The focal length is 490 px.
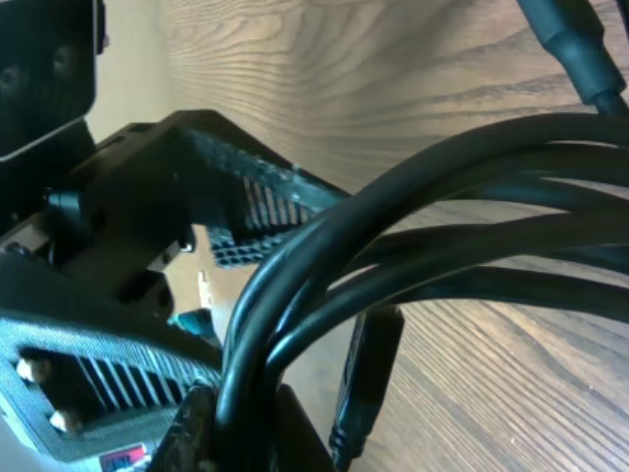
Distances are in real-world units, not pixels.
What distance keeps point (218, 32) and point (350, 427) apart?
1.462 feet

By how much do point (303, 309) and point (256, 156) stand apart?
0.112m

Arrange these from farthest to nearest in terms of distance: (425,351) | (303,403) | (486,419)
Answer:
(303,403)
(425,351)
(486,419)

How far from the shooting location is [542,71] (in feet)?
0.551

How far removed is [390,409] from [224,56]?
35.0 centimetres

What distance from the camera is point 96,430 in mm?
127

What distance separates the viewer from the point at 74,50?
0.422 feet

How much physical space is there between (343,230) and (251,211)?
12.4 cm

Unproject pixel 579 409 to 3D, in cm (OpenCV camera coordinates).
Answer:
(9.4, 6.2, 18.7)

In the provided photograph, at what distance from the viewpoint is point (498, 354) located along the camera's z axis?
0.218 metres

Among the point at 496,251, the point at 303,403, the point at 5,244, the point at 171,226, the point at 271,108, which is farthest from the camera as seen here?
the point at 303,403

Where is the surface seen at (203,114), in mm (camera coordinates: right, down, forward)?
(-43, -47, 184)

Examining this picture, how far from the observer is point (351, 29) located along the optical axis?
261 millimetres

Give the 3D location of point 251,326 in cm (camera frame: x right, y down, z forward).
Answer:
(-0.9, 1.2, 6.6)

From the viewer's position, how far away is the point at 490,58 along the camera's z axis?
0.185 m

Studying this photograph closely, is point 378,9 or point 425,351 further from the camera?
point 425,351

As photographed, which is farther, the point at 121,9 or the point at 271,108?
the point at 121,9

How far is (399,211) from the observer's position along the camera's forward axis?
65mm

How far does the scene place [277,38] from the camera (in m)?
0.350

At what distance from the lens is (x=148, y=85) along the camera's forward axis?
750mm

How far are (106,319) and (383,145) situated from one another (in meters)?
0.184

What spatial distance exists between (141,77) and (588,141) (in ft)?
2.546
